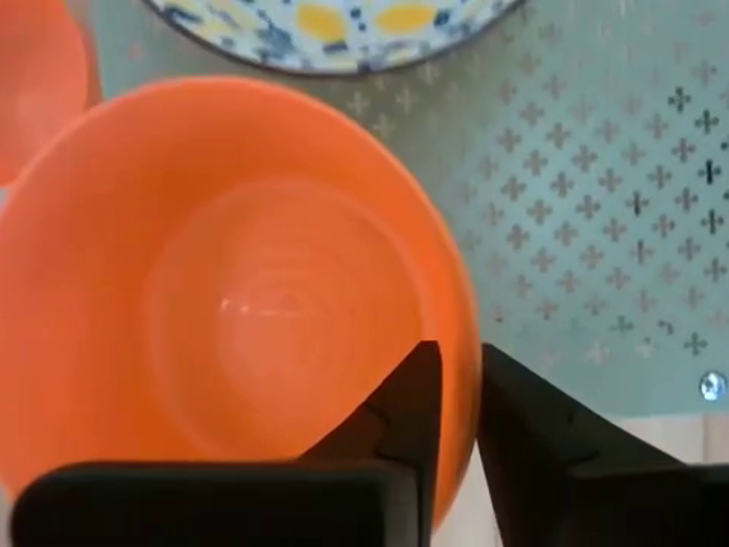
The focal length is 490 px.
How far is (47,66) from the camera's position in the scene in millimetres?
312

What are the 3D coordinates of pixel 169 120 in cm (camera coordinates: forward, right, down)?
(11.6, -4.4, -3.5)

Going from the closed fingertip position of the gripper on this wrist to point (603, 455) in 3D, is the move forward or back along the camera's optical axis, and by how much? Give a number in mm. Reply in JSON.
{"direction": "back", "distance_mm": 51}

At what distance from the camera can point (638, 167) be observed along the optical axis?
0.499 feet

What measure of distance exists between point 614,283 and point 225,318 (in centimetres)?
12.4

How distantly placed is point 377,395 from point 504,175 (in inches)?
4.16

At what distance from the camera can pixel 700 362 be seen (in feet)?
0.498

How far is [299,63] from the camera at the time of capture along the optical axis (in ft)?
0.364

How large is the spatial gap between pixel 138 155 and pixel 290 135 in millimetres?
38

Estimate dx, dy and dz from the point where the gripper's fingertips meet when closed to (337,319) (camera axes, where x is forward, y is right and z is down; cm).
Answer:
(3.5, -2.8, -0.6)

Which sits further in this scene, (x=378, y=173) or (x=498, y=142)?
(x=498, y=142)

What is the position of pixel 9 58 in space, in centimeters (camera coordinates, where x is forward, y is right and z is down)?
(31.3, -21.1, -12.9)

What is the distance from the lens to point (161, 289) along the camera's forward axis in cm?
15.0

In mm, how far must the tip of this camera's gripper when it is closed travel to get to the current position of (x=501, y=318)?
58

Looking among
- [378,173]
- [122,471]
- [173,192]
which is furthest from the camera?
[173,192]

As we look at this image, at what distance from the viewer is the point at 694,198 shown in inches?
5.90

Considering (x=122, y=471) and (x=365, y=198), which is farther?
(x=365, y=198)

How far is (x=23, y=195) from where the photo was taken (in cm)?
11.8

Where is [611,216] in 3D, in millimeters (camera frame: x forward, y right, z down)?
(154, 81, -19)

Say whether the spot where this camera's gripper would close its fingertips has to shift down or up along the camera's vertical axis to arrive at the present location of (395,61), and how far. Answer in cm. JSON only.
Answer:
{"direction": "up", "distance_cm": 6.6}

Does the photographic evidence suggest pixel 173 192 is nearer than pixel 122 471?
No

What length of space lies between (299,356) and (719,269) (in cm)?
13.7

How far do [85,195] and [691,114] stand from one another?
0.586ft

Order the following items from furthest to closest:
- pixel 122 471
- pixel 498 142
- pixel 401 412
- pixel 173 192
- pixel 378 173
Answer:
pixel 498 142, pixel 173 192, pixel 378 173, pixel 401 412, pixel 122 471

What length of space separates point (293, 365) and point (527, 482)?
90 millimetres

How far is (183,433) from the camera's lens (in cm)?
14.6

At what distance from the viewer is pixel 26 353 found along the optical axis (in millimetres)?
129
